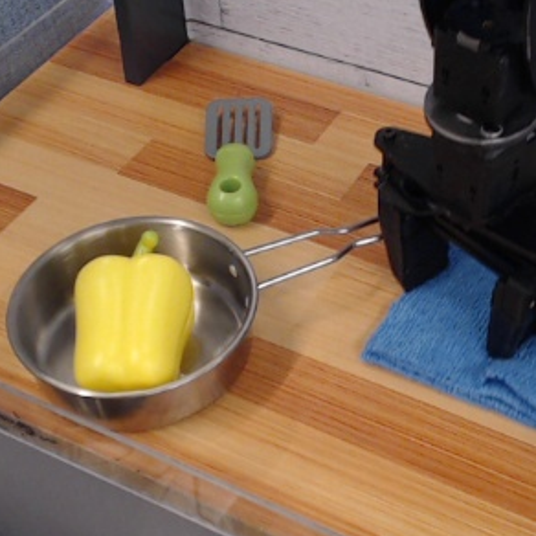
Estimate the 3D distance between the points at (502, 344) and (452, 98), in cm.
10.7
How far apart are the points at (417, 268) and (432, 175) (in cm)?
7.2
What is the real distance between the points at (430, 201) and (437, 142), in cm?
4.7
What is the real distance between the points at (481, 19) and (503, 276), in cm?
10.1
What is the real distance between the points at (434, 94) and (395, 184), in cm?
6.8
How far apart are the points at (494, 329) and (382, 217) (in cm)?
6.5
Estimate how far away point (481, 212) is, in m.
0.40
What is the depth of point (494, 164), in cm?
38.3
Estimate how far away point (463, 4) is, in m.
0.36
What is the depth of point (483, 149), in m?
0.37
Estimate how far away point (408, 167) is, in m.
0.43
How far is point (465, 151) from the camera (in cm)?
38.5
